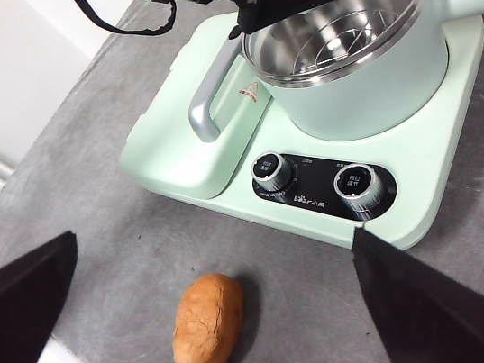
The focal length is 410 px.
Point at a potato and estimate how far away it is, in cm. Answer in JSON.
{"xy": [210, 311], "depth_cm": 36.1}
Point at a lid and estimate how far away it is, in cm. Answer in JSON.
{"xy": [312, 48], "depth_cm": 36.8}
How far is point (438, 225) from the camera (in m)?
0.335
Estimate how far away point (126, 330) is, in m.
0.463
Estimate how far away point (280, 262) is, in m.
0.399
